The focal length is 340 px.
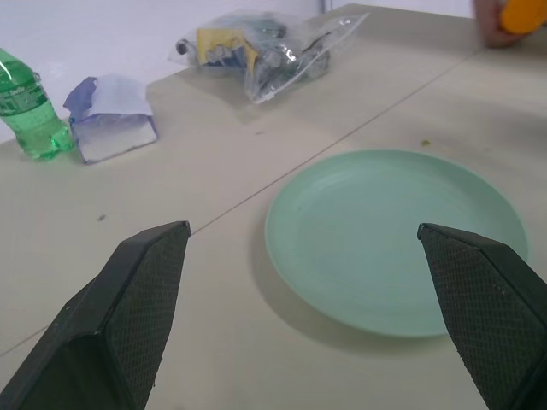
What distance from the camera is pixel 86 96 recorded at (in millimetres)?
441

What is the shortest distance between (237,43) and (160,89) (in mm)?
166

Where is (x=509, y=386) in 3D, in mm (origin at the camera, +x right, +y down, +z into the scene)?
(45, 34, 64)

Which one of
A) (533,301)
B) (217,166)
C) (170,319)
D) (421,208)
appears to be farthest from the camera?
(217,166)

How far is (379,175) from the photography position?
324mm

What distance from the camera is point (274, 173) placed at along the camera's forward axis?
363 millimetres

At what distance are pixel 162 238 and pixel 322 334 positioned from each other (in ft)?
0.528

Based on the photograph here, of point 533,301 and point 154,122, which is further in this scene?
point 154,122

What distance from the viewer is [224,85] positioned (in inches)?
22.03

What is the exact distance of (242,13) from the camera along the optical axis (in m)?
0.634

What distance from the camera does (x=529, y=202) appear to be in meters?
0.277

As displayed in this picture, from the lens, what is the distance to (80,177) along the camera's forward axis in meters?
0.419

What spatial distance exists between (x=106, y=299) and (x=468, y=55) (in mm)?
634

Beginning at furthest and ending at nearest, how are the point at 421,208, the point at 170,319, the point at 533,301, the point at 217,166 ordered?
1. the point at 217,166
2. the point at 421,208
3. the point at 170,319
4. the point at 533,301

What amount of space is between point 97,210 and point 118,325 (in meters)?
0.338

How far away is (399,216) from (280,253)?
10.6 centimetres

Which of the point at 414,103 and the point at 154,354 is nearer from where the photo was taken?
the point at 154,354

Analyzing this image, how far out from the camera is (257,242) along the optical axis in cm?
28.9

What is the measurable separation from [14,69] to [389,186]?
0.459 m

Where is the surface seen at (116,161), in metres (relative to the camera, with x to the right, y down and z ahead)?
(-0.201, -0.058, 0.434)

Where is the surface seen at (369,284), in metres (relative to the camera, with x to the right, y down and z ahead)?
(0.068, 0.055, 0.236)

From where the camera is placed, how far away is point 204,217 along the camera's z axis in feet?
1.062

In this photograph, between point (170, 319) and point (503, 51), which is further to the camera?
point (503, 51)
